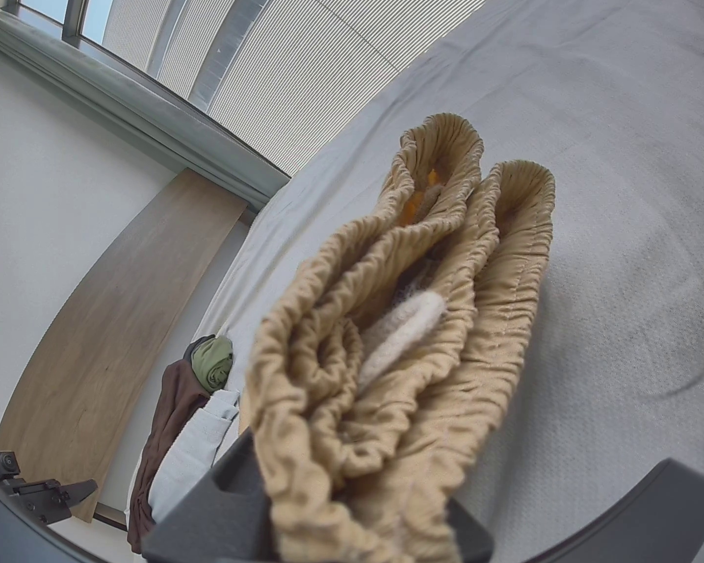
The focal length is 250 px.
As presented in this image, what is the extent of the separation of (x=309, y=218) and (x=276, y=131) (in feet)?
2.696

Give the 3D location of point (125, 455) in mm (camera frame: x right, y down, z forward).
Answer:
(-691, 577, 521)

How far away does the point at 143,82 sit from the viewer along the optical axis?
2.457ft

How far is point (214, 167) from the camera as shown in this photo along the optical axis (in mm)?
1043

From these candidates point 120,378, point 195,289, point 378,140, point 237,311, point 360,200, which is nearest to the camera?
point 360,200

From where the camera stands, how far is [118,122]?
2.621 ft

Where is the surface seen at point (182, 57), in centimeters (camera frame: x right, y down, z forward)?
(-72.7, -100.3, 72.0)

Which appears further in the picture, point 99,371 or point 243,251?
point 243,251

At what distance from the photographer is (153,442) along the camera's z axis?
1.154 ft

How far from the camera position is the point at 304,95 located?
0.880m

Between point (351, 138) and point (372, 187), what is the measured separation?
39.7cm

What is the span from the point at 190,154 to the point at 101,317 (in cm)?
83.2

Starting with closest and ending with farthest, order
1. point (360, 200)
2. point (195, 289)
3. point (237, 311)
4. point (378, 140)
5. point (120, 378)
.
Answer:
point (360, 200), point (378, 140), point (237, 311), point (120, 378), point (195, 289)

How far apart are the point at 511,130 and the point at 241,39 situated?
112.7cm

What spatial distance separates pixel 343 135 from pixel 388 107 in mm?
323

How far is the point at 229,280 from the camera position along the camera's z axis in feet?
2.699

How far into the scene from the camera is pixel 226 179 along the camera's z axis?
1091 mm

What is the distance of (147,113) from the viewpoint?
2.541ft

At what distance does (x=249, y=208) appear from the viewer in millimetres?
1248

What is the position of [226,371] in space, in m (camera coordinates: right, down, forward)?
(-0.207, 0.155, 0.385)

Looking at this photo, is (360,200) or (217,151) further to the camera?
(217,151)

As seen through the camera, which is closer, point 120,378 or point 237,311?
point 237,311

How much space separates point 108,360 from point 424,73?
1.225 metres
